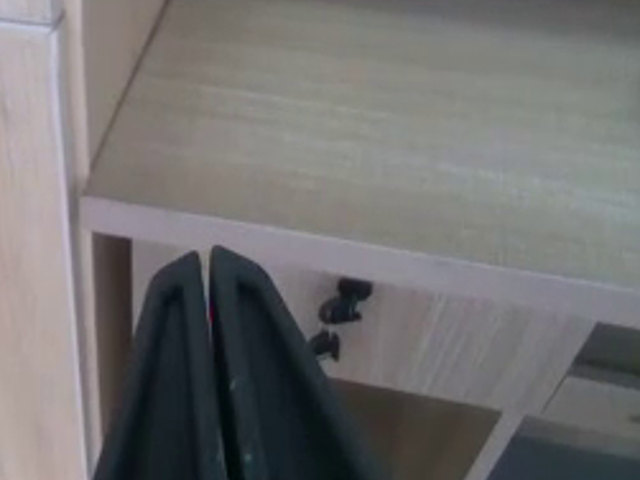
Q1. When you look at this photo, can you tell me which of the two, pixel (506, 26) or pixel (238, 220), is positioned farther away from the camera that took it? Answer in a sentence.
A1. Ranking pixel (506, 26) and pixel (238, 220) by depth, the farther comes out as pixel (506, 26).

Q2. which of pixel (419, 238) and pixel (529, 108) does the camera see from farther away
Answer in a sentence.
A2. Comparing pixel (419, 238) with pixel (529, 108), the object at greater depth is pixel (529, 108).

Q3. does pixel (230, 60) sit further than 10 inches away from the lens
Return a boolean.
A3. true

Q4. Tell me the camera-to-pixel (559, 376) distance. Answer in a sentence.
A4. The camera is separated from pixel (559, 376) by 22.6 inches.

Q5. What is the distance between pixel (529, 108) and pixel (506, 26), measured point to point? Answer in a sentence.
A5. Pixel (529, 108) and pixel (506, 26) sit about 3.9 inches from each other.

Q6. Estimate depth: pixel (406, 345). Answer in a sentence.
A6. The distance from the camera to pixel (406, 345) is 22.1 inches.

